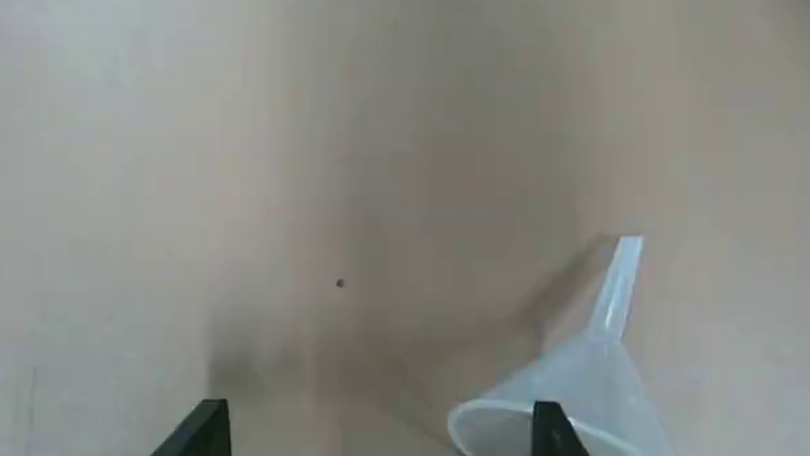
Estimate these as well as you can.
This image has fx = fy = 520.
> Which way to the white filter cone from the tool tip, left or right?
For the white filter cone, it's right.
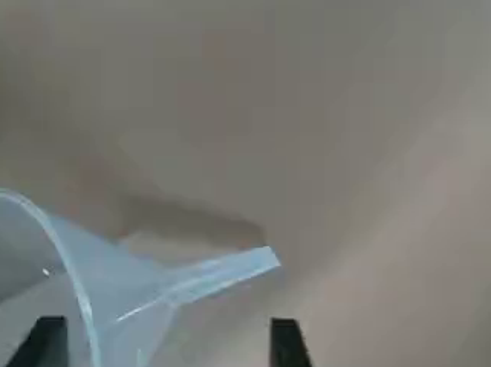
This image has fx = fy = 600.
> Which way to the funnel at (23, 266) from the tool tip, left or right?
For the funnel, it's left.
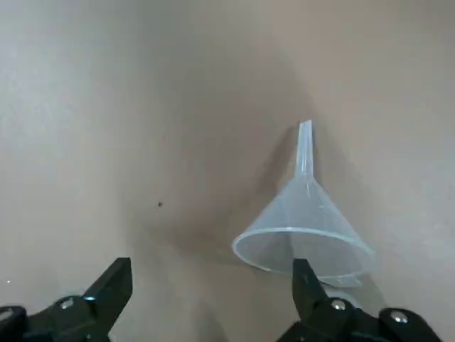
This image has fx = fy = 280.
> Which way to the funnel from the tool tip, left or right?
For the funnel, it's right.
